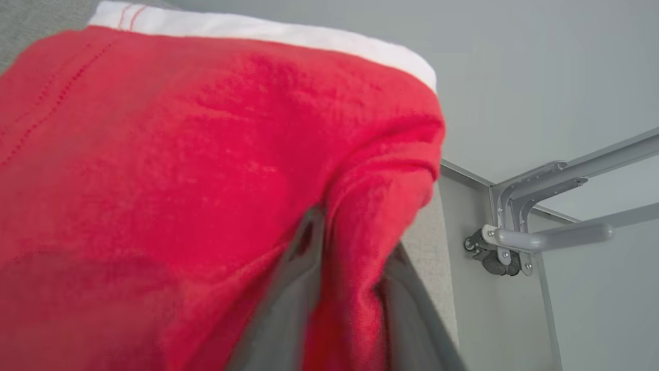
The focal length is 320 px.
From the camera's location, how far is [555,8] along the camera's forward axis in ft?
1.278

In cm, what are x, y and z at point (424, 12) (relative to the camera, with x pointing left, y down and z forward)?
(-13.0, -23.8, 43.1)

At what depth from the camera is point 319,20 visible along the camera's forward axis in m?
0.446

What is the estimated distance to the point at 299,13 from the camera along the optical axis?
0.439 m

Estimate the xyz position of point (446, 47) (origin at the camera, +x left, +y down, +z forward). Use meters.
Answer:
(-0.178, -0.210, 0.474)

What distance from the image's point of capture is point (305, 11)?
43.7 cm

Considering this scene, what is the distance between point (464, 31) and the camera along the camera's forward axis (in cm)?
44.8

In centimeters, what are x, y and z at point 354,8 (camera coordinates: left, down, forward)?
(-3.4, -24.0, 43.2)

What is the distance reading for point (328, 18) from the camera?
1.456 feet

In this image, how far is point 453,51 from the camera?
0.478 meters

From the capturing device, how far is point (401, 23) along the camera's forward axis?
44.8 centimetres

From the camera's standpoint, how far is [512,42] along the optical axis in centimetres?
44.5
